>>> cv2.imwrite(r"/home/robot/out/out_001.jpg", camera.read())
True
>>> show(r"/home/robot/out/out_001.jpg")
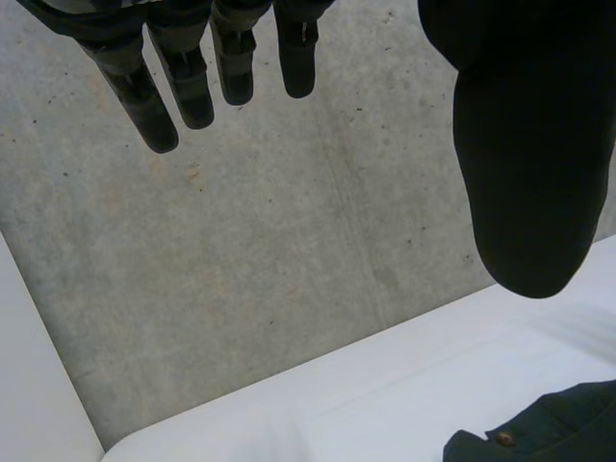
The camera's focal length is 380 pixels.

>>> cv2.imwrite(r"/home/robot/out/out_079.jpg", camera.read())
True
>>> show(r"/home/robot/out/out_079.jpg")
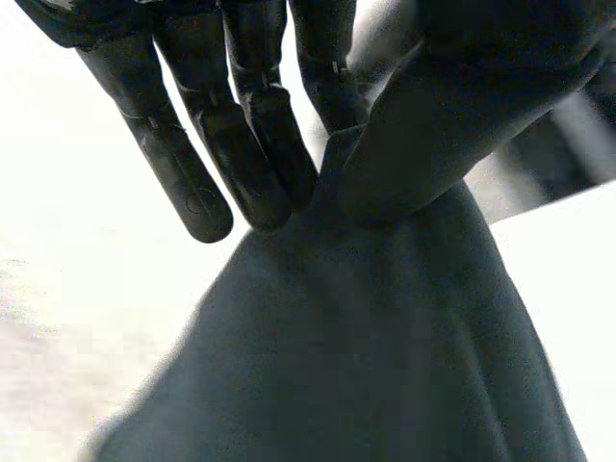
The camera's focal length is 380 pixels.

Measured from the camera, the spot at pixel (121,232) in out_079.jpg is 0.637 meters away.
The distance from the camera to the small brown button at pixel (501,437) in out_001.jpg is 0.390 meters.
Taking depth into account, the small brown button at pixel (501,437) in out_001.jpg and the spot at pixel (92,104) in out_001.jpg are 0.736 meters apart.
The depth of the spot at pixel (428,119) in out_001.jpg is 0.731 meters.
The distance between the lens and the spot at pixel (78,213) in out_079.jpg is 0.611 meters.
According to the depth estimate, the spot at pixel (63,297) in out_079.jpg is 0.561 meters from the camera.
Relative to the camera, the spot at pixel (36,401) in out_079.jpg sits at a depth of 0.506 meters.
